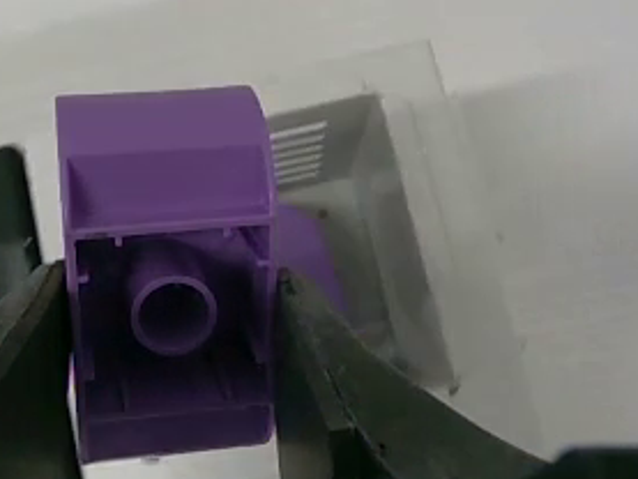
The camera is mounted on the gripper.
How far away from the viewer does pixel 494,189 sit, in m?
0.355

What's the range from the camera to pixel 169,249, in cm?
14.4

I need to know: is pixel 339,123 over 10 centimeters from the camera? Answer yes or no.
yes

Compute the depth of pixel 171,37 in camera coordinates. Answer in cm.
36.1

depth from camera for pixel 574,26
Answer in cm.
36.6

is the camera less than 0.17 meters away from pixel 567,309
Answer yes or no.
no

